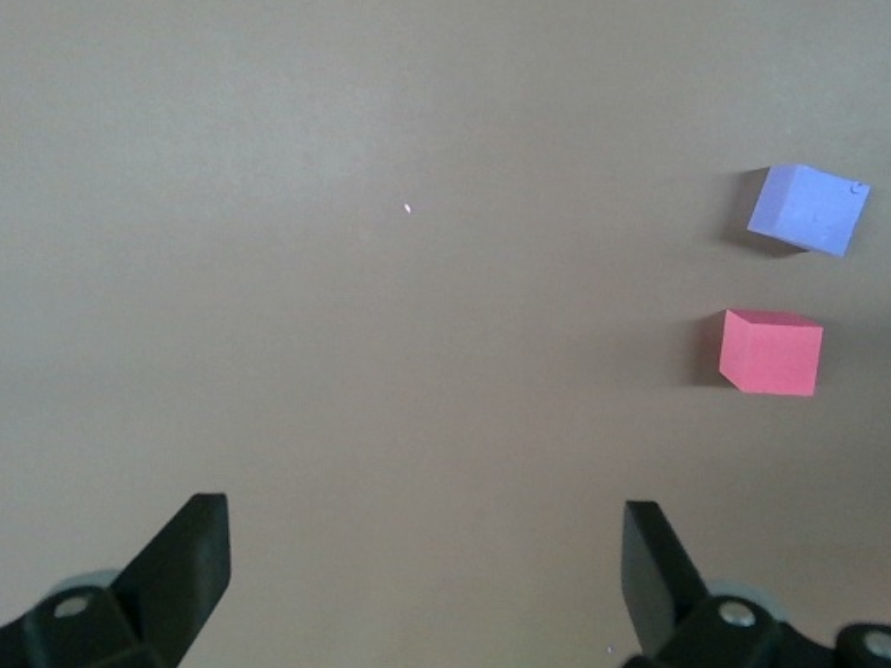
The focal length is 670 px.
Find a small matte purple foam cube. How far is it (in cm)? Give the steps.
Position in the image: (807, 208)
Edge pixels: (797, 244), (821, 172)
Size in pixels = √((821 - 797)² + (244 - 172)²) = 76 px
Actual size ≈ 6.0 cm
Distance from the camera = focal length · actual size / size in pixels = 670 · 6.0 / 76 = 52.9 cm
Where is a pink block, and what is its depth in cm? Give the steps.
Position in the image: (769, 346)
Edge pixels: (721, 347), (819, 359)
Size in pixels = √((819 - 721)² + (359 - 347)²) = 99 px
Actual size ≈ 7.9 cm
Distance from the camera = focal length · actual size / size in pixels = 670 · 7.9 / 99 = 53.5 cm
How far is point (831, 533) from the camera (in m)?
0.636
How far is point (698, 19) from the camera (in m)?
0.575
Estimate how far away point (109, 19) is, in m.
0.597
